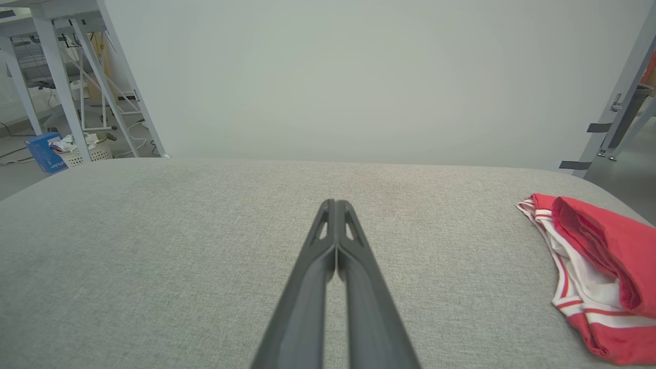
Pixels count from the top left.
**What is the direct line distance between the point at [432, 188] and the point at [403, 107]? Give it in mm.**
Just about 289 millimetres.

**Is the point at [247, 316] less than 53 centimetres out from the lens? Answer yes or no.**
yes

